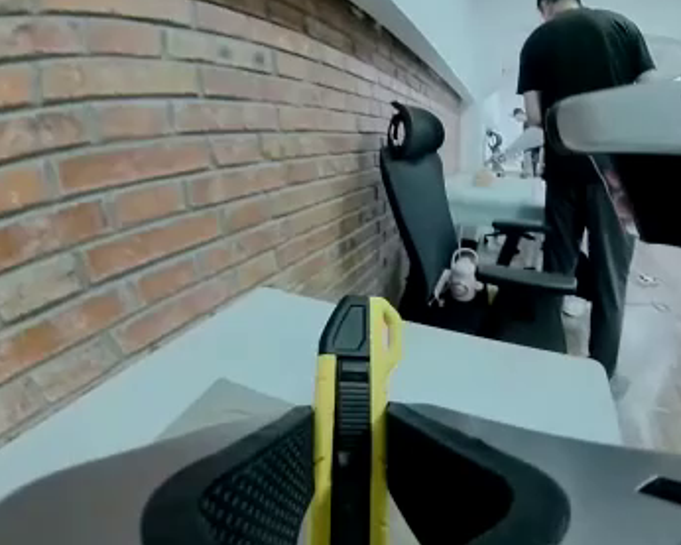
### Is point (605, 270) nearer to the camera than the yellow-and-black plastic utility knife at pixel (353, 394), or the other way round? Answer in a sentence.
In this photo, of the yellow-and-black plastic utility knife at pixel (353, 394) and point (605, 270), the one closer to the camera is the yellow-and-black plastic utility knife at pixel (353, 394).

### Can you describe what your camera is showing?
My gripper is holding a yellow-and-black utility knife over a pale table beside a brick wall, with a black office chair and a person in dark clothes beyond it.

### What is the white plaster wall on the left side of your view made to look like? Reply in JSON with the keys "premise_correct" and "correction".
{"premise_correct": false, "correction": "The wall on the left is brick, not white plaster."}

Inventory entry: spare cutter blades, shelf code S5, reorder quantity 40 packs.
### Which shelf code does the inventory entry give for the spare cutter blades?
The entry gives shelf code S5.

### Compare point (203, 203) with point (304, 280): which one is closer to the camera? Answer in a sentence.
Looking at point (203, 203) and point (304, 280), what sits nearer the lens is point (203, 203).

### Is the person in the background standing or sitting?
Standing up

